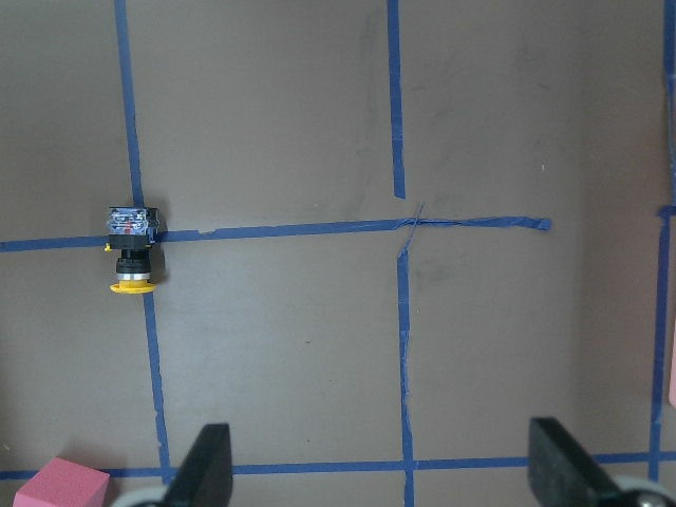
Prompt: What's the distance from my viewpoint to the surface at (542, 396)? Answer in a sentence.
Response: The range from the camera to the surface at (542, 396) is 46.4 cm.

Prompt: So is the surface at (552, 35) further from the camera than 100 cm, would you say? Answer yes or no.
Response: No.

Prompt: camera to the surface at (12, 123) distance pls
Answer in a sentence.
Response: In this image, the depth of the surface at (12, 123) is roughly 45.0 cm.

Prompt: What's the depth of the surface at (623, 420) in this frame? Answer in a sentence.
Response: The camera sees the surface at (623, 420) at a depth of 46.4 cm.

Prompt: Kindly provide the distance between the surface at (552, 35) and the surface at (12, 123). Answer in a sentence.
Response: In the real scene, the surface at (552, 35) and the surface at (12, 123) are separated by 49.1 cm, point to point.

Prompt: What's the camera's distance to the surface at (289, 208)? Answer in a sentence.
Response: The depth of the surface at (289, 208) is 45.0 cm.

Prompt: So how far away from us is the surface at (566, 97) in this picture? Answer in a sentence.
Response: Looking through the camera, the surface at (566, 97) is about 42.7 cm away.

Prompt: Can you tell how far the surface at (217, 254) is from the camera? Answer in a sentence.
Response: Along the camera's viewing axis, the surface at (217, 254) is 45.9 cm out.

